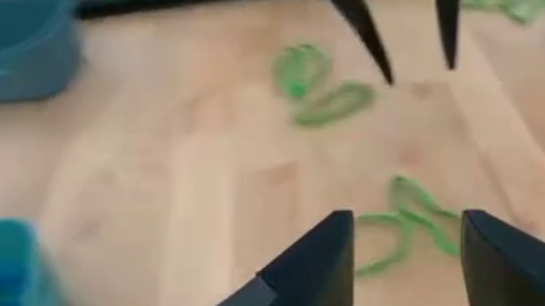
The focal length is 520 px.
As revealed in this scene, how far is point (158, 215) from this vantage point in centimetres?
38.9

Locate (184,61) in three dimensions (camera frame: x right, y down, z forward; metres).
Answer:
(-0.085, -0.091, 0.533)

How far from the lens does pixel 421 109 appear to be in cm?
42.2

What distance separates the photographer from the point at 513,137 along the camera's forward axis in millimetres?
379

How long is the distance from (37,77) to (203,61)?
14.5cm

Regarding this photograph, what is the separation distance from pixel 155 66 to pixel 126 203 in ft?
0.591

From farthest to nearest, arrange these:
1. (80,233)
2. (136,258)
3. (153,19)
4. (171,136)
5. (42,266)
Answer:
(153,19) → (171,136) → (80,233) → (136,258) → (42,266)

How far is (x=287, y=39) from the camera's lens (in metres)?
0.534

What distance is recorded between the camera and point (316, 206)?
36.7cm

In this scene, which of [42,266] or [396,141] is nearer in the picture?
[42,266]

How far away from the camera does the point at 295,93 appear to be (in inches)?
18.36

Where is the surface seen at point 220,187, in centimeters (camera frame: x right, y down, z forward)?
(-3.7, 2.6, 39.8)

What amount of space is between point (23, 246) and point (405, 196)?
0.788 ft

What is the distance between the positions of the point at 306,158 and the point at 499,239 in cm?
32.1

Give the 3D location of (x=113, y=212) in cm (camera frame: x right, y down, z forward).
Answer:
(-11.2, 4.3, 39.9)

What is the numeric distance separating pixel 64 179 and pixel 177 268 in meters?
0.141

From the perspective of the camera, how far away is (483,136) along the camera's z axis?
0.387 m

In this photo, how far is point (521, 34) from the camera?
477 mm

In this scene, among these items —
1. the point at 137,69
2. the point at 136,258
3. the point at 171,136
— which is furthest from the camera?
the point at 137,69

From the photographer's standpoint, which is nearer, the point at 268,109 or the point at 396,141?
the point at 396,141

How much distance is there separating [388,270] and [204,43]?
33.1cm

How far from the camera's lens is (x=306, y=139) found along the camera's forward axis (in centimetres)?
42.0

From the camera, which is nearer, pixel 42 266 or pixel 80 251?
pixel 42 266
